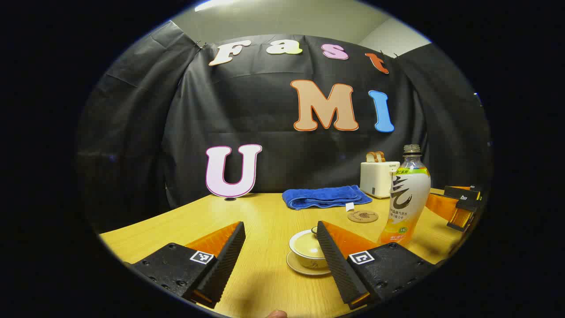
Operator: In this image, which is closer: the spot at pixel [363, 73] or the spot at pixel [328, 198]?
(A) the spot at pixel [328, 198]
(B) the spot at pixel [363, 73]
Robot: A
Operator: how far is the spot at pixel [270, 79] from the spot at pixel [328, 198] in real life
(A) 726 mm
(B) 1106 mm
(C) 1683 mm
Robot: A
Operator: Of the two, the spot at pixel [302, 213] and the spot at pixel [353, 120], which one is farther back?
(A) the spot at pixel [302, 213]
(B) the spot at pixel [353, 120]
Robot: B
Operator: How much distance separates the camera from the spot at pixel [272, 134]?
(A) 1294 mm
(B) 668 mm
Robot: B
Operator: How do the spot at pixel [270, 79] and the spot at pixel [297, 191] compare, which is closer to the camera?
(A) the spot at pixel [297, 191]
(B) the spot at pixel [270, 79]
Robot: A
Operator: How far is the spot at pixel [302, 213] located from the spot at pixel [272, 134]?
(A) 241 mm
(B) 440 mm
(C) 132 mm
Robot: B
Operator: Measure the straight-line distance from the spot at pixel [353, 120] to the spot at pixel [363, 73].
(A) 714 mm
(B) 229 mm
(C) 404 mm
(D) 1262 mm
Robot: C
